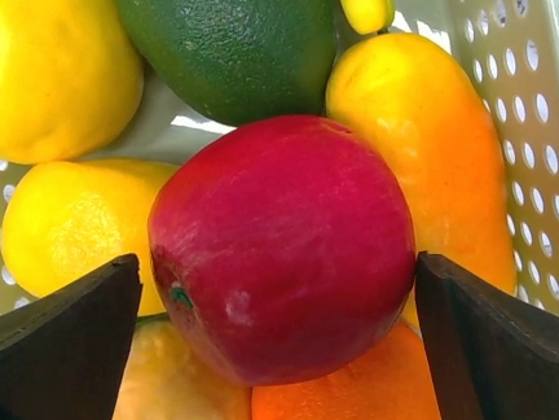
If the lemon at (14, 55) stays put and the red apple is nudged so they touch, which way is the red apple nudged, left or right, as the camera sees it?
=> left
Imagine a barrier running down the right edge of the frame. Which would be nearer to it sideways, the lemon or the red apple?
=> the red apple
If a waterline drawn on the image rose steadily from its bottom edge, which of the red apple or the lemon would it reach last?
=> the lemon
